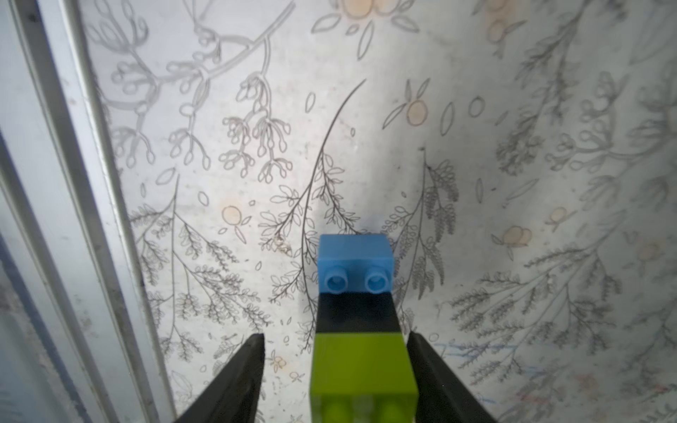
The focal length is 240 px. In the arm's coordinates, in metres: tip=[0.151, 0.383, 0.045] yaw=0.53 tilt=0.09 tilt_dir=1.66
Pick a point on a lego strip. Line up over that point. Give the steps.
Lego strip: pixel (357, 311)
Going straight down, the gripper lands at: (336, 346)
Error right in the image ≈ 0.008 m
Error up in the image ≈ 0.015 m
Image right, in the arm's axes = (cos(yaw), sin(yaw)) = (cos(0.53), sin(0.53)) = (0.863, 0.506)
Image up, in the arm's axes = (-sin(yaw), cos(yaw)) = (-0.506, 0.863)
Move = error right · image right + error up · image up = 0.008 · (0.863, 0.506) + 0.015 · (-0.506, 0.863) = (-0.001, 0.017) m
New position = tip + move = (0.151, 0.383) + (-0.001, 0.017) = (0.150, 0.400) m
Length of the move = √((-0.001)² + 0.017²) = 0.017 m
Lined up before the move (within 0.02 m)? 0.017 < 0.02, so yes
